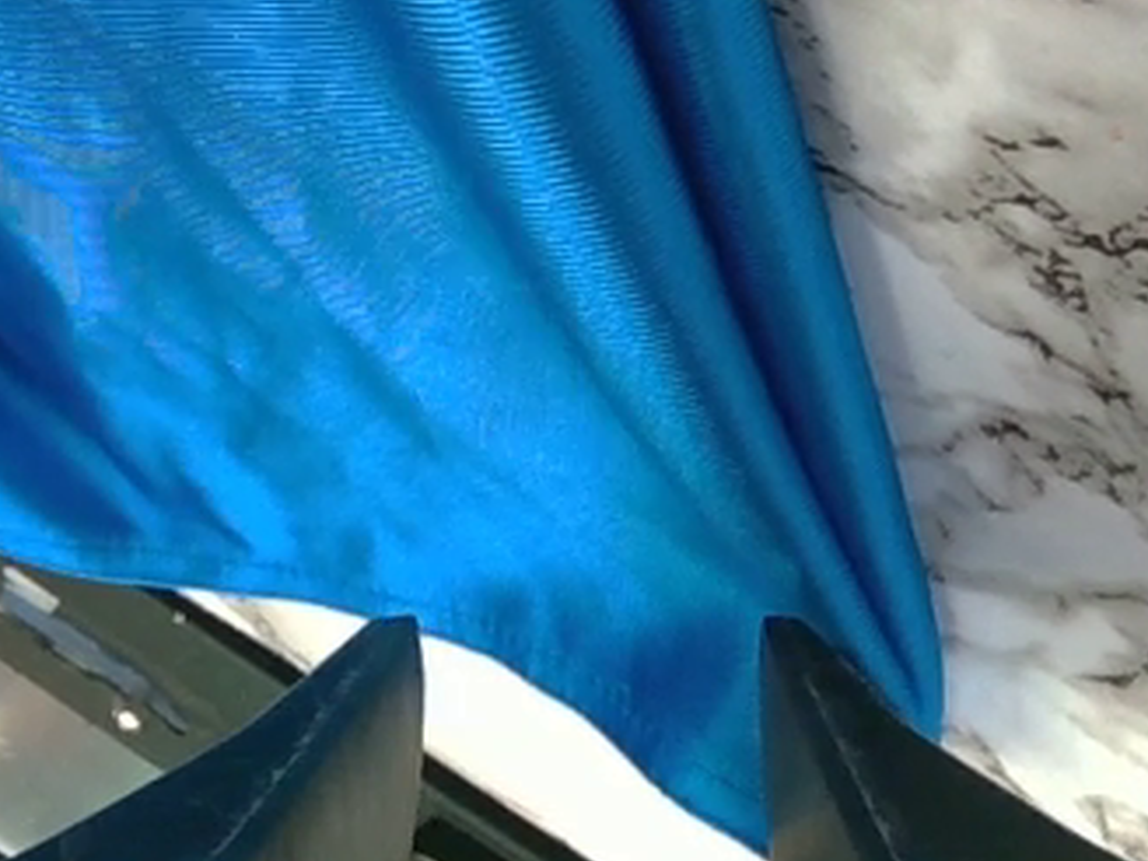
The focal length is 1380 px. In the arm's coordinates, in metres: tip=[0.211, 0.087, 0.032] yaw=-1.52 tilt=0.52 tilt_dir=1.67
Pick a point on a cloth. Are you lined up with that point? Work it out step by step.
Cloth: pixel (155, 92)
Where the gripper would land: (663, 534)
Gap right in the picture: about -0.063 m
Gap up in the picture: about 0.038 m
Picture right, in the arm's axes = (cos(yaw), sin(yaw)) = (cos(-1.52), sin(-1.52)) = (0.051, -0.999)
Picture up, in the arm's axes = (-sin(yaw), cos(yaw)) = (0.999, 0.051)
Move = gap right * picture right + gap up * picture up = -0.063 * (0.051, -0.999) + 0.038 * (0.999, 0.051) = (0.035, 0.065) m
Target = tip + move = (0.211, 0.087) + (0.035, 0.065) = (0.246, 0.152) m
Length of the move = sqrt(0.035^2 + 0.065^2) = 0.074 m
Lined up (within 0.02 m)? 0.074 >= 0.02, so no
